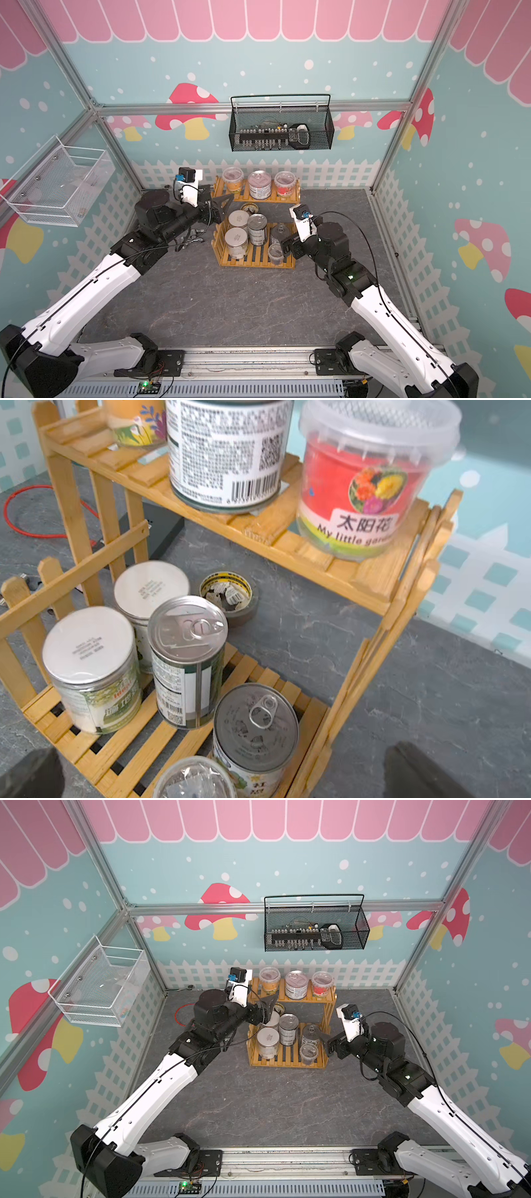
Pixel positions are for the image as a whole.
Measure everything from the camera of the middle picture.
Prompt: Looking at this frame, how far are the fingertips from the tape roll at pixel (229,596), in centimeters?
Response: 44.3

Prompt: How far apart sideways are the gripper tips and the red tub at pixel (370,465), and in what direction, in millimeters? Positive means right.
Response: +63

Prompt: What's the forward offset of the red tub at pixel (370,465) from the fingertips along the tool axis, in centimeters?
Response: 9.0

